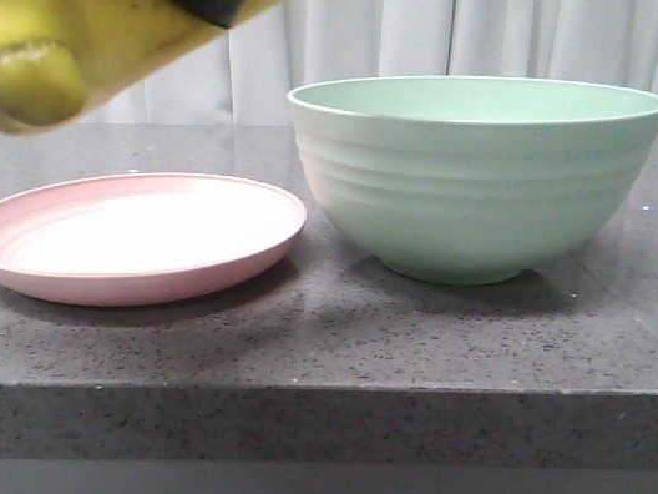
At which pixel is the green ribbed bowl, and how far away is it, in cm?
(444, 179), 26.7 cm
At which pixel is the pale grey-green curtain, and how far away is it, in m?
(654, 46), 0.817 m
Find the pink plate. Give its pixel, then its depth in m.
(51, 241), 0.400 m
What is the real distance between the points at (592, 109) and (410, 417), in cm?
24.5
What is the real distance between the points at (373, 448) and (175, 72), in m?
0.691
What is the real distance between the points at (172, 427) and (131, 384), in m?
0.025
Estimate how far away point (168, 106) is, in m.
0.830
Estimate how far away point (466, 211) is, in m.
0.274
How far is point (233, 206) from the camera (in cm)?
44.6
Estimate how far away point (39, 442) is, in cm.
26.4
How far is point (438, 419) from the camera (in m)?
0.255
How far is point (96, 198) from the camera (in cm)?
44.3
